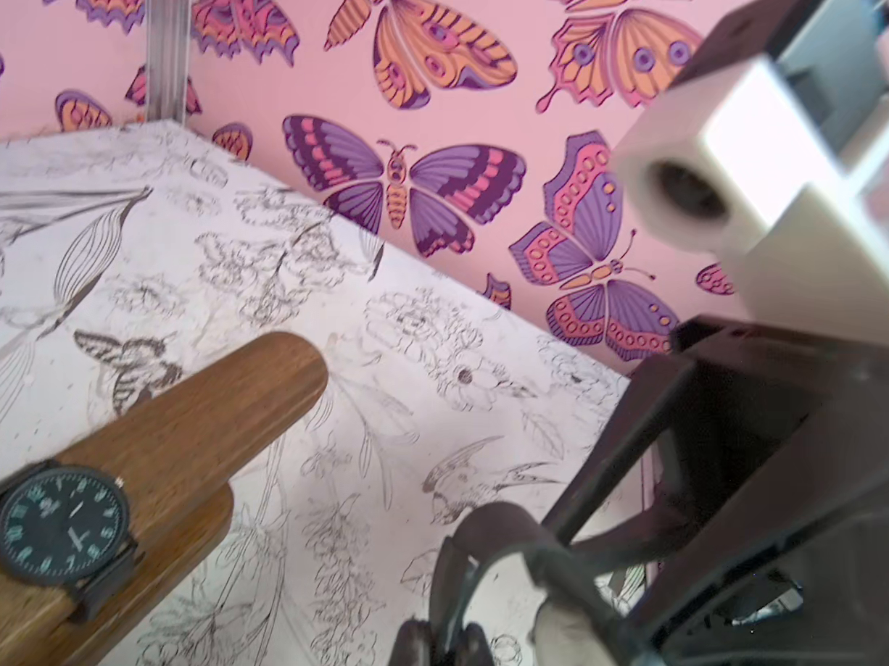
Input: In a selfie-style mirrored version of this photo, is the brown wooden stand seen at (57, 662) on the right side?
(A) yes (B) no
Output: A
Input: Is it false that the watch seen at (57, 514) sits right of the photo's centre?
(A) yes (B) no
Output: A
